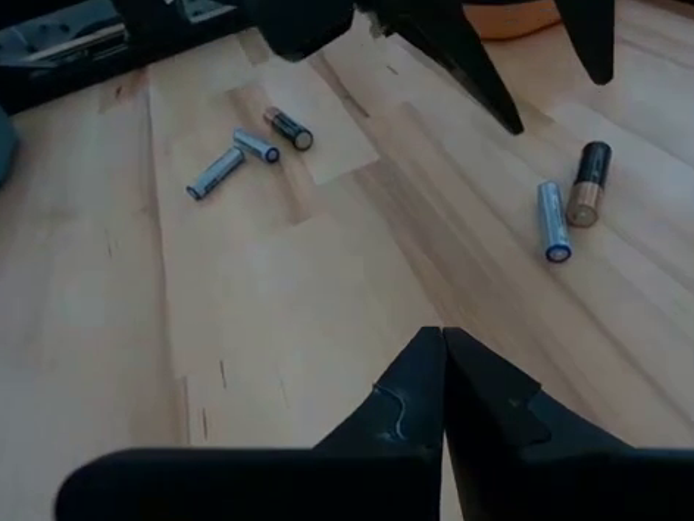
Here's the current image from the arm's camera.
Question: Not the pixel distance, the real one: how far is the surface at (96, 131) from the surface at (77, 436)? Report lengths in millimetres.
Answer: About 289 mm.

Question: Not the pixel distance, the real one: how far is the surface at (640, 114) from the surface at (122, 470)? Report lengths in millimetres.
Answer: About 291 mm.

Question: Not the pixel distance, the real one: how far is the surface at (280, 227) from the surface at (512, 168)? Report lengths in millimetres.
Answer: About 127 mm.

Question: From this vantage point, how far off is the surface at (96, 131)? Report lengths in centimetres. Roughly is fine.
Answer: 41 cm, roughly.

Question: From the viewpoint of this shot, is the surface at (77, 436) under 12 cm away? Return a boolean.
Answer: False

